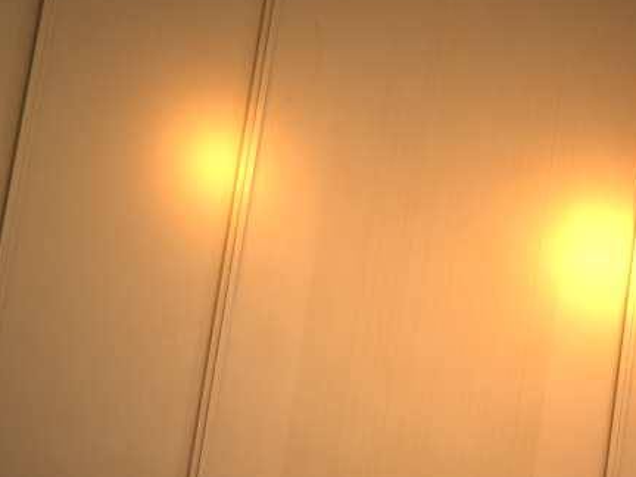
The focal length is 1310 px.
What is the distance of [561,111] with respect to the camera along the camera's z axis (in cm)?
441

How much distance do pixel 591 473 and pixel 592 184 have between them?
0.97 m

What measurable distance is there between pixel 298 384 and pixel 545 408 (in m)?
0.84

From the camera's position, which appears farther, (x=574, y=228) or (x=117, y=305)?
(x=574, y=228)

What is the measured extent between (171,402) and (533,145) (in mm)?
1494

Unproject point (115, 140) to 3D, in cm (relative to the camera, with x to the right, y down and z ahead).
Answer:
(-56, -27, 381)

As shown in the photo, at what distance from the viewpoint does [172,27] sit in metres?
3.94

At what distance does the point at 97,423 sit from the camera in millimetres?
3706

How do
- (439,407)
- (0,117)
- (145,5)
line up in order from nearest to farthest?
(0,117), (145,5), (439,407)

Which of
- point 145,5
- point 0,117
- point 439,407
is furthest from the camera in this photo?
point 439,407

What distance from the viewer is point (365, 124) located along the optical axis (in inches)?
166

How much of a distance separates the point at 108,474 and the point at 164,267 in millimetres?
614

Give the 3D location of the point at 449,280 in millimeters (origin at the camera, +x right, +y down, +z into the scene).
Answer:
(427, 135, 4230)

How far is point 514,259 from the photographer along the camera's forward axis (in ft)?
14.1

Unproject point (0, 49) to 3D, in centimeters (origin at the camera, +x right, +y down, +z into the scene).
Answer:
(-82, -49, 363)

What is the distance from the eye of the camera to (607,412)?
425cm

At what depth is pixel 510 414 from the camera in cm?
420

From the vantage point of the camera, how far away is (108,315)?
3.75m

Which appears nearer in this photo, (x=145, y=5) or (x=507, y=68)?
(x=145, y=5)

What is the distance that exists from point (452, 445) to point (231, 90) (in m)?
1.30

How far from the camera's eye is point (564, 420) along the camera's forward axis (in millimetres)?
4230

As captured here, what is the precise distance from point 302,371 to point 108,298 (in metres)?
0.64

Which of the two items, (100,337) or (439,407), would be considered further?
(439,407)
